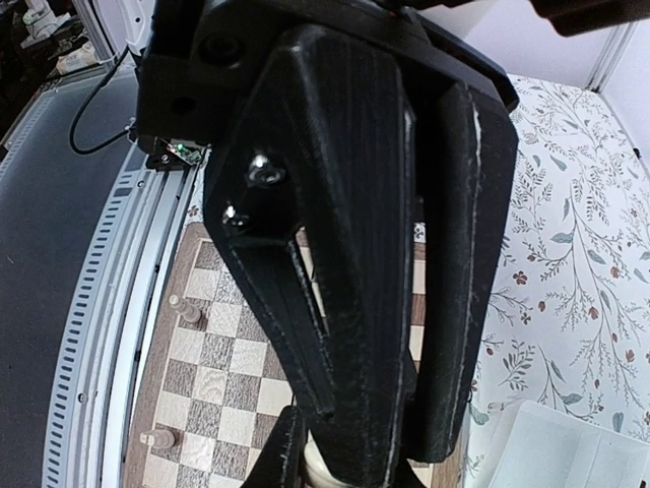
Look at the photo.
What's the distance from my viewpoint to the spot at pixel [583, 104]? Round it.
Approx. 48 centimetres.
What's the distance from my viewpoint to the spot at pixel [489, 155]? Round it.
Approx. 6 centimetres.
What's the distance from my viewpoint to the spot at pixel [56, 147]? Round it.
Approx. 48 centimetres.
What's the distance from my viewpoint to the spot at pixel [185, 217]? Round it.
Approx. 39 centimetres.
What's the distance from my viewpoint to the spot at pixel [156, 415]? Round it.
Approx. 26 centimetres.
